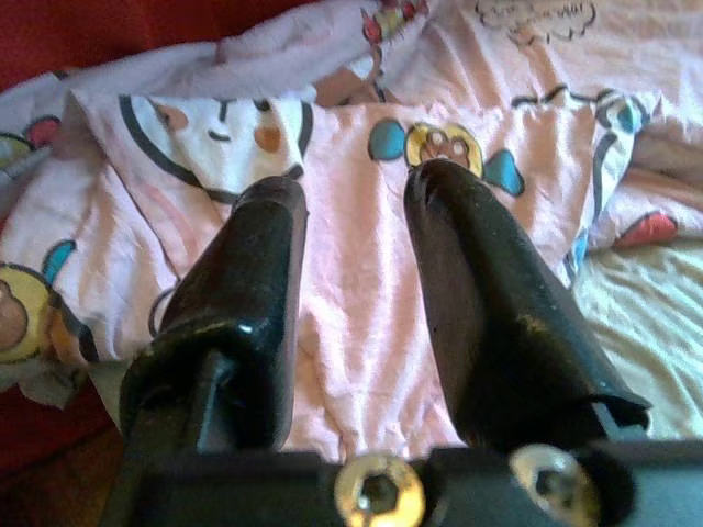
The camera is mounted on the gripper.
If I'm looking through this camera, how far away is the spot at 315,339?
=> 320 mm.
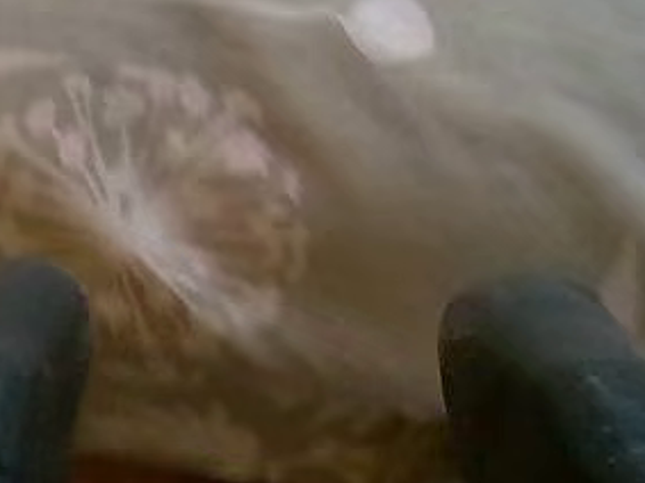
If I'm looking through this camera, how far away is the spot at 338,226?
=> 224 mm.
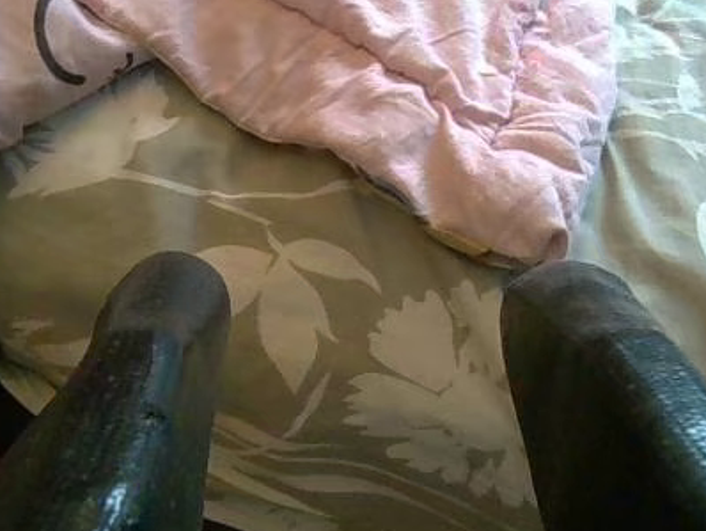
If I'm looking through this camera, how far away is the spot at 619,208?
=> 306 mm.
